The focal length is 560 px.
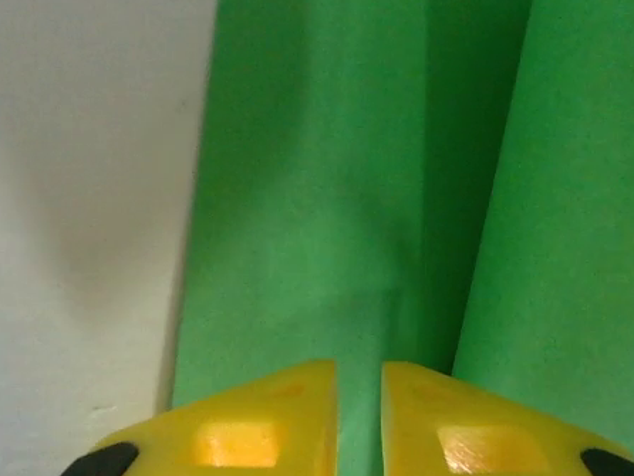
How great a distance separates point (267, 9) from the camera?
7.0 centimetres

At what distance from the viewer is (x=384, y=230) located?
103 millimetres

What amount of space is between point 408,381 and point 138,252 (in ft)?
0.135

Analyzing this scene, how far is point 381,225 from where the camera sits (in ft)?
0.334

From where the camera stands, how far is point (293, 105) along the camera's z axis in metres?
0.078

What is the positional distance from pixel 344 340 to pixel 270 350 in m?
0.019

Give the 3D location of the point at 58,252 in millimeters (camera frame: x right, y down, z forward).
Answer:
(-29, 2, 64)

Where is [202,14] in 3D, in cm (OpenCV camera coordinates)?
(-1.3, -2.6, 6.5)

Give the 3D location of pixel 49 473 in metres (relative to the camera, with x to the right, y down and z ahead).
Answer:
(-0.034, 0.030, 0.074)

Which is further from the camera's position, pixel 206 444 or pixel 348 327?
pixel 348 327

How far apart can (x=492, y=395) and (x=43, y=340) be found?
57 mm

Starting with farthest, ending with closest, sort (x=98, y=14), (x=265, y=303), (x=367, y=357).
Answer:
(x=367, y=357) → (x=265, y=303) → (x=98, y=14)

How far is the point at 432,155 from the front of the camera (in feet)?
0.346

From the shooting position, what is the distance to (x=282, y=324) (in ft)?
0.307

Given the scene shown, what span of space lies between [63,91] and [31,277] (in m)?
0.021

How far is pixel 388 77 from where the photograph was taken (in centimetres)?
8.9

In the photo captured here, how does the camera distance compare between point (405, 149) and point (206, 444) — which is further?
point (405, 149)

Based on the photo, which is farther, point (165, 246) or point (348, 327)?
point (348, 327)

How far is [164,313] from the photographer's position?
0.252 feet

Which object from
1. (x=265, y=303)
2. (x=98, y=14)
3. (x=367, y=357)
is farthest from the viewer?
(x=367, y=357)

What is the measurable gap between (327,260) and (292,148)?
23 mm

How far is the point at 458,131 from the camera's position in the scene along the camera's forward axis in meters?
0.108
